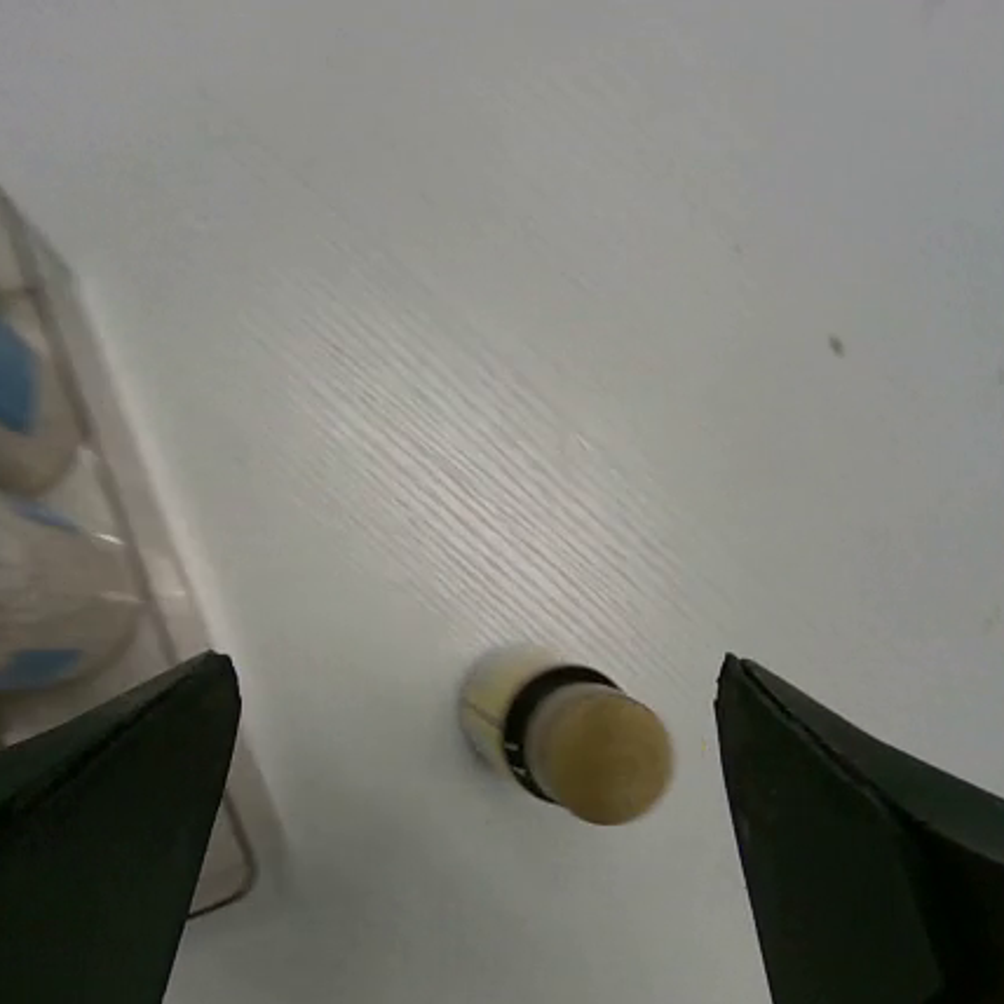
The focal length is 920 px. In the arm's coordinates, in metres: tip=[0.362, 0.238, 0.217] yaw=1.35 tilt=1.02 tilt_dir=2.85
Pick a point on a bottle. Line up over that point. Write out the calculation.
Bottle: pixel (575, 744)
Going straight down, the gripper lands at: (432, 689)
Gap right in the image ~ 0.025 m
Gap up in the image ~ -0.013 m
Image right, in the arm's axes = (cos(yaw), sin(yaw)) = (cos(1.35), sin(1.35)) = (0.219, 0.976)
Image up, in the arm's axes = (-sin(yaw), cos(yaw)) = (-0.976, 0.219)
Move = gap right * image right + gap up * image up = 0.025 * (0.219, 0.976) + (-0.013) * (-0.976, 0.219) = (0.018, 0.022) m
New position = tip + move = (0.362, 0.238) + (0.018, 0.022) = (0.380, 0.260) m
Distance to move = sqrt(0.018**2 + 0.022**2) = 0.028 m
Already lined up (within 0.02 m)? 0.028 >= 0.02, so no
